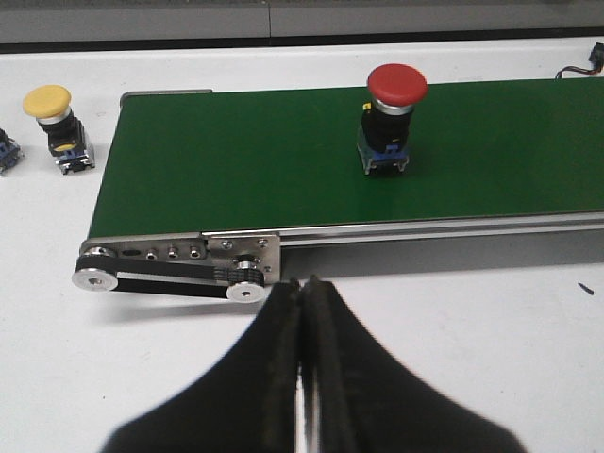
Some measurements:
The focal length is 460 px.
does the surface at 127,412 exceed 10 cm in distance from the camera
Yes.
does the surface at 180,382 exceed 10 cm in distance from the camera
Yes.
does the surface at 509,201 exceed 80 cm in distance from the camera
No.
does the surface at 166,316 exceed 20 cm in distance from the camera
Yes.
does the surface at 363,368 exceed 5.5 cm in distance from the camera
Yes.
does the surface at 354,427 exceed 10 cm in distance from the camera
No.
